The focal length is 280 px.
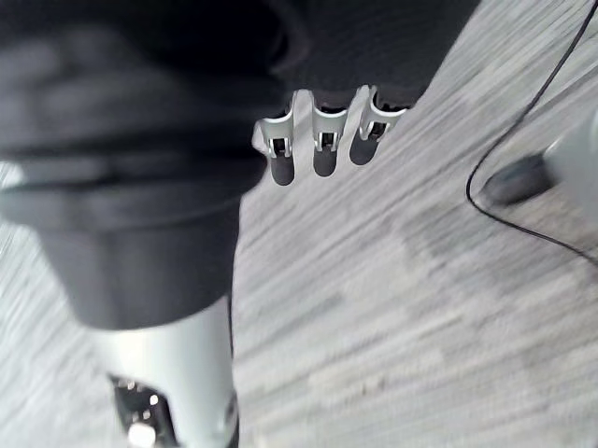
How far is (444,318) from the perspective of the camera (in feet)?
1.654

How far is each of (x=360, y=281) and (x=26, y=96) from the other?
22.21 inches

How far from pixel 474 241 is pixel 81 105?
56.4 cm

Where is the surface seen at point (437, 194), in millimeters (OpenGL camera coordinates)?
(265, 71, -503)

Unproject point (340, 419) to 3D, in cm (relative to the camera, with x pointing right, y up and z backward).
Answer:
(11.0, -40.0, -60.3)

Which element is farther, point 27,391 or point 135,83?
point 27,391

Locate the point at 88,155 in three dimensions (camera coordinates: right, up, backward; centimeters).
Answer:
(-3.3, 1.3, -4.6)

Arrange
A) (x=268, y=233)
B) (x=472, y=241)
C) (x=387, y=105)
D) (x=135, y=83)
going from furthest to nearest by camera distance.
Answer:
(x=268, y=233) > (x=472, y=241) > (x=387, y=105) > (x=135, y=83)

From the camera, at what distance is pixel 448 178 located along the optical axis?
0.496m

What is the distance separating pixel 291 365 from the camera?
2.125 feet

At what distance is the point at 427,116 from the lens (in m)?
0.505

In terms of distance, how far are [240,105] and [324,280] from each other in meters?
0.568

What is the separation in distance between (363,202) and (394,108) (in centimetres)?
44.4

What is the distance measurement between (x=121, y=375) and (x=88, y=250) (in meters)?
0.032

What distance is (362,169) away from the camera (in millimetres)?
555

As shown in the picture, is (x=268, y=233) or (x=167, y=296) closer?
(x=167, y=296)

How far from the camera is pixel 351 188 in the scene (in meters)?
0.565

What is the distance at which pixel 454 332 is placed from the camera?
498 millimetres

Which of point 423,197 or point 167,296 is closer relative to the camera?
point 167,296

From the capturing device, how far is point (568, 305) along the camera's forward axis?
1.413 feet

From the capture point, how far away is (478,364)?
484 mm

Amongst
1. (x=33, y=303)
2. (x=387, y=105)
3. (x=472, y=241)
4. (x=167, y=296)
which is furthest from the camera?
(x=33, y=303)

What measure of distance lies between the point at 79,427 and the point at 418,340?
54.01 inches
